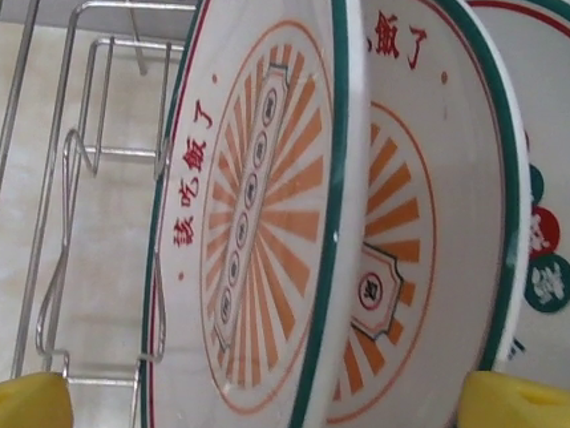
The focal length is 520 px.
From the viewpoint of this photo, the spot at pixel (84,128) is 0.284 meters away.
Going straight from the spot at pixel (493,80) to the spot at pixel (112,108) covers 0.227 meters.
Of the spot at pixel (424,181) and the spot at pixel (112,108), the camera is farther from the spot at pixel (112,108).
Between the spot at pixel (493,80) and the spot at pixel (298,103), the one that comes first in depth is the spot at pixel (493,80).
